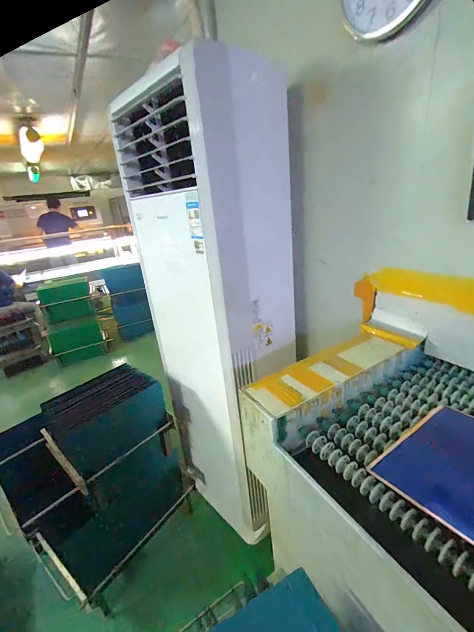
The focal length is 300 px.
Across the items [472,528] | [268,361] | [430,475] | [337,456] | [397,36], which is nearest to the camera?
[472,528]

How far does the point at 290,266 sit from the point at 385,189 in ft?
1.538

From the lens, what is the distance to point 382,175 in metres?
1.113

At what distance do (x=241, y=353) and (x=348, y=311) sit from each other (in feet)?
1.896

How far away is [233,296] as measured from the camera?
1086 mm

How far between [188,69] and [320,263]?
0.860 metres

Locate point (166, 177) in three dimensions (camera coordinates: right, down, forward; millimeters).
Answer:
(-251, -493, 1066)

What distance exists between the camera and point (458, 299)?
0.845 meters

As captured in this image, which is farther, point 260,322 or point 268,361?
point 268,361

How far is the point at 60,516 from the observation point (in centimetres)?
147.9

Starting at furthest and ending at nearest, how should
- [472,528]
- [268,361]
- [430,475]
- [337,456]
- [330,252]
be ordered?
1. [268,361]
2. [330,252]
3. [337,456]
4. [430,475]
5. [472,528]

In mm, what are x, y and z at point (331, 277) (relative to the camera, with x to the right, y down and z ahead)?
(431, -176, 1363)

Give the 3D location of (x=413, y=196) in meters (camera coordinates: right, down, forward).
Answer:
(0.640, -0.433, 1.083)

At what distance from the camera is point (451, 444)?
0.618 meters

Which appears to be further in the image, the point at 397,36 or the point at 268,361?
the point at 268,361

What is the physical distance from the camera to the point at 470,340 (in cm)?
85.2

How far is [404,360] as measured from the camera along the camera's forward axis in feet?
2.996

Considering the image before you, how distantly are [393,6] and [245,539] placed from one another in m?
2.054

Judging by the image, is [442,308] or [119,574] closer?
[442,308]

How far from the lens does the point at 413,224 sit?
1108mm

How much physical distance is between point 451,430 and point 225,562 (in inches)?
54.96

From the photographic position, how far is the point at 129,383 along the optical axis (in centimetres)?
138.4
